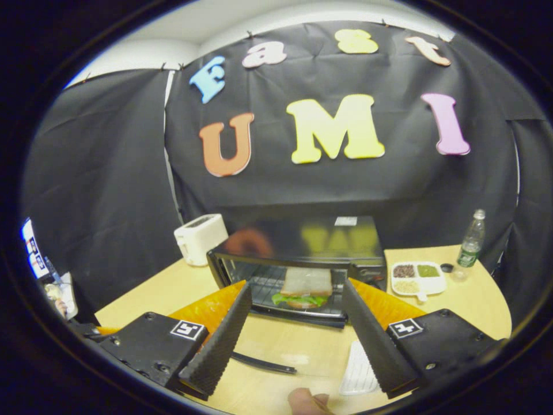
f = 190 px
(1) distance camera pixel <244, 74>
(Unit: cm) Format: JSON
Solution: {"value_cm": 68.2}
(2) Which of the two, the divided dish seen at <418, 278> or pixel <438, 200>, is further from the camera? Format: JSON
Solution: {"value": "pixel <438, 200>"}
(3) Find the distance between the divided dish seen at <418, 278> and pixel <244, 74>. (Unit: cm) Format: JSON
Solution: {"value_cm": 117.2}
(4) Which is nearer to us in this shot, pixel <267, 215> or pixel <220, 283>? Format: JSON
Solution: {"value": "pixel <220, 283>"}
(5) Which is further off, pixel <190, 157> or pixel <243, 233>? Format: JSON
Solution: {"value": "pixel <190, 157>"}
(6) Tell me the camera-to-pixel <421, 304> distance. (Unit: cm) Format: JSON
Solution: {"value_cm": 28.1}
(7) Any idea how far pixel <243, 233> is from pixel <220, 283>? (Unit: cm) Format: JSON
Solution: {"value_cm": 15.9}
